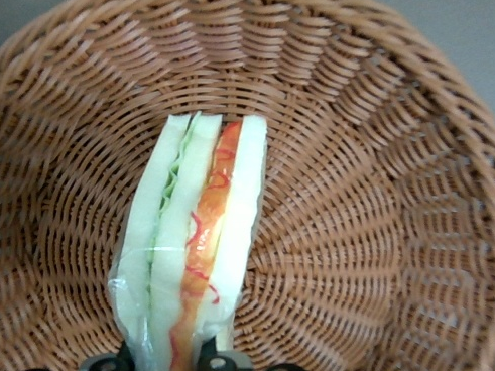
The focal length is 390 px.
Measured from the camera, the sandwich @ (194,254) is 5.7 inches away.
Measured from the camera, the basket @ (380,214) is 8.9 inches away.
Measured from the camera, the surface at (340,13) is 6.7 inches away.
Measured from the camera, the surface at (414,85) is 7.2 inches away.
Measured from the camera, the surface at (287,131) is 8.5 inches away.
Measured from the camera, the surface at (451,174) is 7.7 inches away.
